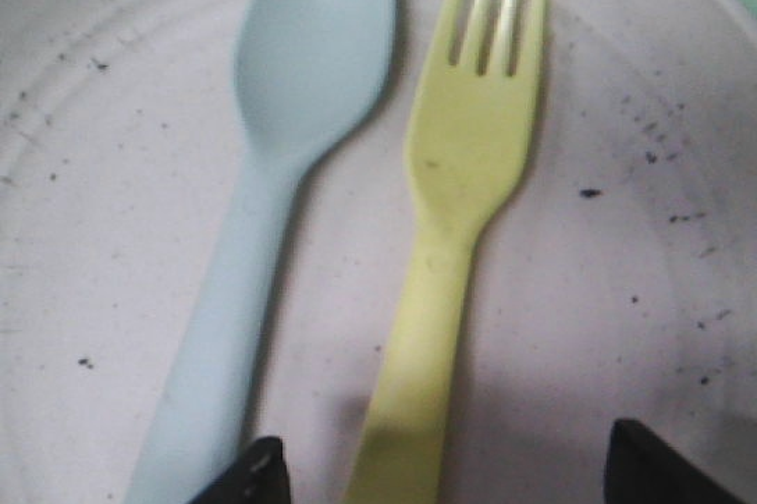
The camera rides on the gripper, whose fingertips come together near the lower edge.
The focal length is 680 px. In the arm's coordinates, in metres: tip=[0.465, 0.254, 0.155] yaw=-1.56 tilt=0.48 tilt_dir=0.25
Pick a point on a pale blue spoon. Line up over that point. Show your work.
Pale blue spoon: pixel (316, 36)
Spot straight below the gripper: (471, 462)
Error right in the picture ≈ -0.028 m
Error up in the picture ≈ 0.086 m
Picture right, in the arm's axes = (cos(yaw), sin(yaw)) = (cos(-1.56), sin(-1.56)) = (0.011, -1.000)
Picture up, in the arm's axes = (-sin(yaw), cos(yaw)) = (1.000, 0.011)
Move = error right · picture right + error up · picture up = -0.028 · (0.011, -1.000) + 0.086 · (1.000, 0.011) = (0.086, 0.029) m
New position = tip + move = (0.465, 0.254) + (0.086, 0.029) = (0.551, 0.283) m
Distance to move = √(0.086² + 0.029²) = 0.091 m
Lined up before the move (within 0.02 m)? 0.091 ≥ 0.02, so no
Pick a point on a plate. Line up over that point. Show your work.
Plate: pixel (672, 280)
Spot straight below the gripper: (471, 462)
Error right in the picture ≈ 0.041 m
Error up in the picture ≈ 0.036 m
Picture right, in the arm's axes = (cos(yaw), sin(yaw)) = (cos(-1.56), sin(-1.56)) = (0.011, -1.000)
Picture up, in the arm's axes = (-sin(yaw), cos(yaw)) = (1.000, 0.011)
Move = error right · picture right + error up · picture up = 0.041 · (0.011, -1.000) + 0.036 · (1.000, 0.011) = (0.036, -0.041) m
New position = tip + move = (0.465, 0.254) + (0.036, -0.041) = (0.501, 0.213) m
Distance to move = √(0.036² + (-0.041)²) = 0.055 m
Lined up before the move (within 0.02 m)? 0.055 ≥ 0.02, so no
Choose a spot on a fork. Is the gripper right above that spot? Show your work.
Fork: pixel (471, 124)
Spot straight below the gripper: (471, 462)
Error right in the picture ≈ 0.003 m
Error up in the picture ≈ 0.068 m
Picture right, in the arm's axes = (cos(yaw), sin(yaw)) = (cos(-1.56), sin(-1.56)) = (0.011, -1.000)
Picture up, in the arm's axes = (-sin(yaw), cos(yaw)) = (1.000, 0.011)
Move = error right · picture right + error up · picture up = 0.003 · (0.011, -1.000) + 0.068 · (1.000, 0.011) = (0.068, -0.002) m
New position = tip + move = (0.465, 0.254) + (0.068, -0.002) = (0.533, 0.252) m
Distance to move = √(0.068² + (-0.002)²) = 0.068 m
Lined up (within 0.02 m)? 0.068 ≥ 0.02, so no
